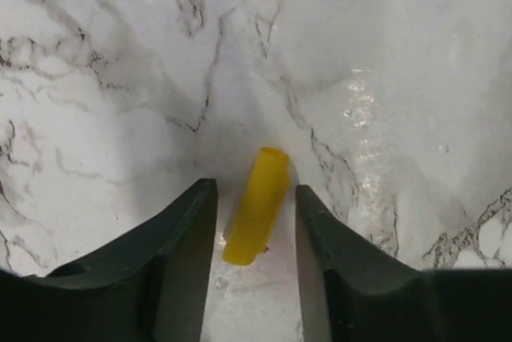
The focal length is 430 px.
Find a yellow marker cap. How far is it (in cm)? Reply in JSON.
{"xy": [268, 183], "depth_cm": 14.9}
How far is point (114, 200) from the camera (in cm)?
15.0
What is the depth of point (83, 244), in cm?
15.4
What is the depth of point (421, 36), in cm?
14.4
